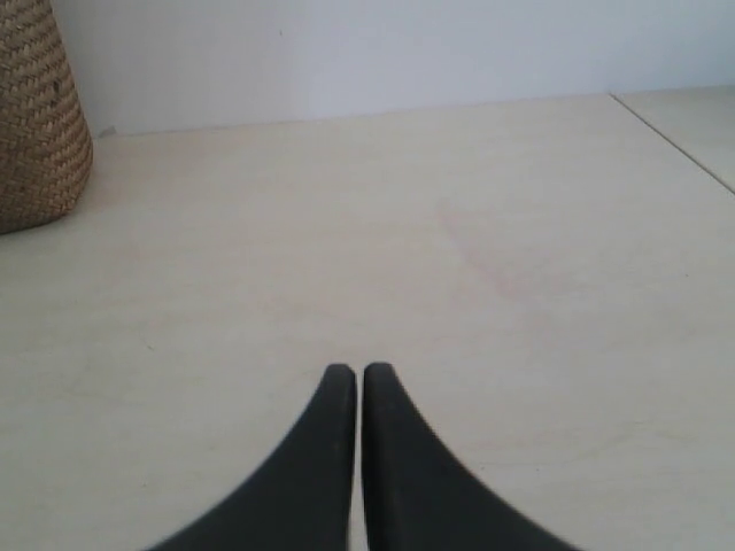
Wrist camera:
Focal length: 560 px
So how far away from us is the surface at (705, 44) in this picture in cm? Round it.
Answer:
66 centimetres
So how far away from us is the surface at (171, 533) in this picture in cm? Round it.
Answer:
27 centimetres
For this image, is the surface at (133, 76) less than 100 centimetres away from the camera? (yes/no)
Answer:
yes
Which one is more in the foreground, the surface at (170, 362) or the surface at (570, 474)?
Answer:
the surface at (570, 474)
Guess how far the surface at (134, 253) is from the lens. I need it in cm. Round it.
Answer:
46 centimetres
